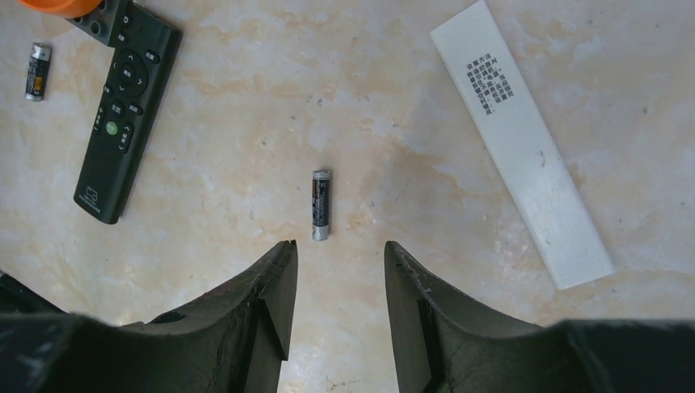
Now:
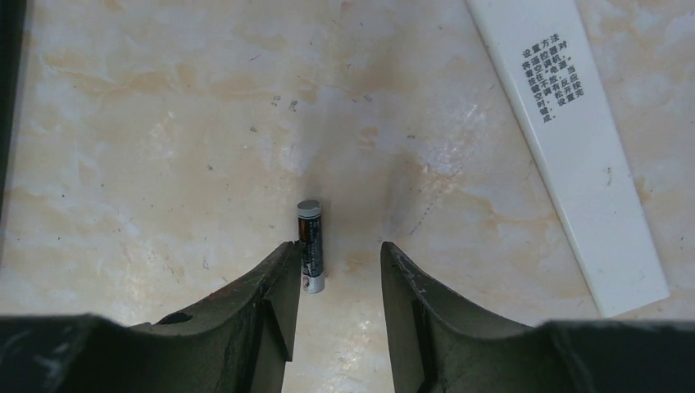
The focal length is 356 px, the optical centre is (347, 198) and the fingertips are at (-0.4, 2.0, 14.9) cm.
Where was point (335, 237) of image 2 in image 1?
[339, 200]
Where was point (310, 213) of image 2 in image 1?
[320, 175]
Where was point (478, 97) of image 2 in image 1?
[441, 98]
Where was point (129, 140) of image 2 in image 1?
[218, 122]
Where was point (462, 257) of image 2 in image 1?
[436, 224]
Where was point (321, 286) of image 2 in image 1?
[326, 236]
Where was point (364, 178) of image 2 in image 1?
[362, 155]
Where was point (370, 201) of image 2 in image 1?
[366, 172]
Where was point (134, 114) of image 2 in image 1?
[224, 105]
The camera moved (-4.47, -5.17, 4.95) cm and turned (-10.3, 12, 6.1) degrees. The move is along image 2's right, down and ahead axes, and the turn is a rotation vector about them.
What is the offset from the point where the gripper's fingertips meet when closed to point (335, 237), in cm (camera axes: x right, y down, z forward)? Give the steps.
Match in image 1: (339, 200)
Lens distortion: small
Corrected for the turn = (339, 200) rotated by (10.3, -12, -6.1) degrees = (259, 139)
Disparity in y = 139 - 237 = -98 px
Pixels from centre = 139 - 198 = -59 px
Depth = (focal length * move down - pixels from centre * move ahead) / disparity = (356 * (-5.17) - (-59) * 4.95) / (-98) = (-1840.52 - (-292.05)) / (-98) = -1548.47 / (-98) = 15.8 cm
Right of the camera = (x - centre x) * depth / focal length = (335 - 347) * 15.8 / 356 = -0.5 cm
Down from the camera = (y - centre y) * depth / focal length = (237 - 198) * 15.8 / 356 = 1.7 cm
From the fingertips = (right, down, depth) - fingertips = (-0.5, 1.7, 15.8) - (-0.4, 2.0, 14.9) = (-0.1, -0.3, 0.9) cm
Is that point where the fingertips would close? maybe
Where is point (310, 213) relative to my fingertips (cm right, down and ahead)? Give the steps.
Match in image 1: (320, 175)
Lens distortion: small
Corrected for the turn = (320, 175) rotated by (10.3, -12, -6.1) degrees = (235, 114)
Disparity in y = 114 - 213 = -99 px
Pixels from centre = 114 - 198 = -84 px
Depth = (focal length * move down - pixels from centre * move ahead) / disparity = (356 * (-5.17) - (-84) * 4.95) / (-99) = (-1840.52 - (-415.8)) / (-99) = -1424.72 / (-99) = 14.4 cm
Right of the camera = (x - centre x) * depth / focal length = (310 - 347) * 14.4 / 356 = -1.5 cm
Down from the camera = (y - centre y) * depth / focal length = (213 - 198) * 14.4 / 356 = 0.6 cm
From the fingertips = (right, down, depth) - fingertips = (-1.5, 0.6, 14.4) - (-0.4, 2.0, 14.9) = (-1.1, -1.4, -0.5) cm
Is that point where the fingertips would close? maybe
